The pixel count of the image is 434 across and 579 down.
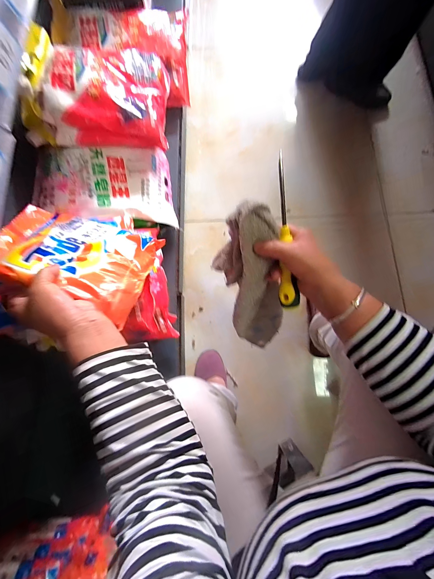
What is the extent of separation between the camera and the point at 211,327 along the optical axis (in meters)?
0.78

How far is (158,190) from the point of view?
2.137 feet

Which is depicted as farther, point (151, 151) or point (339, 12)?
point (339, 12)

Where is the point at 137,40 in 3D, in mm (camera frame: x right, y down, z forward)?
(-225, -709, 711)

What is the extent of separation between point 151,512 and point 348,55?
129.0 centimetres

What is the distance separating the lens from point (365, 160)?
95.9cm

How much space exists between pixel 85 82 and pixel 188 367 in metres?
0.75

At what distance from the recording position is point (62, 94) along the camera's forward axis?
0.54 meters

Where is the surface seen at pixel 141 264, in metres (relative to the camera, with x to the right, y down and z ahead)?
(-0.141, -0.046, 0.466)

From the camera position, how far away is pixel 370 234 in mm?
909

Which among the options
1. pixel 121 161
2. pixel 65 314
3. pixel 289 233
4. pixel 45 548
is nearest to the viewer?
pixel 65 314

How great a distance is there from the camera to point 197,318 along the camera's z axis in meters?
0.79

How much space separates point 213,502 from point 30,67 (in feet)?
2.90

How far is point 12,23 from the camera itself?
18.0cm

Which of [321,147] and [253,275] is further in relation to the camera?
[321,147]

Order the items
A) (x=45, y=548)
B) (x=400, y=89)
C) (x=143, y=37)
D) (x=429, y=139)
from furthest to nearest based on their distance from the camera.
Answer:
(x=400, y=89) → (x=429, y=139) → (x=143, y=37) → (x=45, y=548)

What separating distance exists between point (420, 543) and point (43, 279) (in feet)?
1.36

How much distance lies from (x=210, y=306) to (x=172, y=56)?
0.74 metres

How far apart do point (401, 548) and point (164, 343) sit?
1.655 feet

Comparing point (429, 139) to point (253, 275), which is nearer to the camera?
point (253, 275)

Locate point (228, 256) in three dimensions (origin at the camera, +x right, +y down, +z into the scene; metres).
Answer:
(0.017, -0.047, 0.360)

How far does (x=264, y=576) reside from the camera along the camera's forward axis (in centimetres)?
17.6

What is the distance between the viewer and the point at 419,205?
2.911 feet
